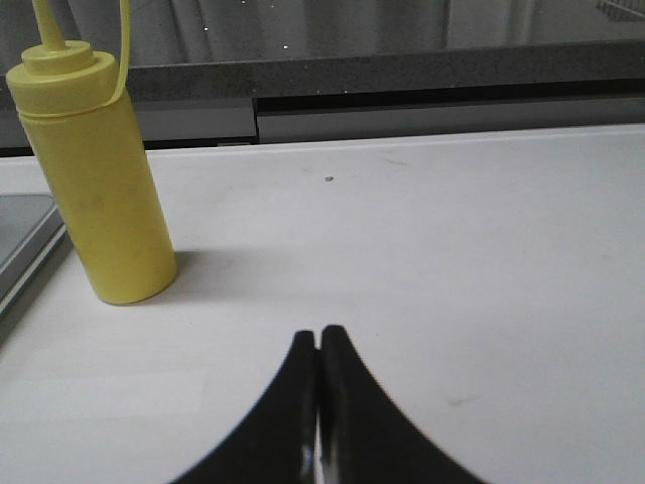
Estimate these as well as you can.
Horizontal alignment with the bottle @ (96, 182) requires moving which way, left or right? Left
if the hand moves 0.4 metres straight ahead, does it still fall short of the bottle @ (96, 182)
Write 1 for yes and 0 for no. 0
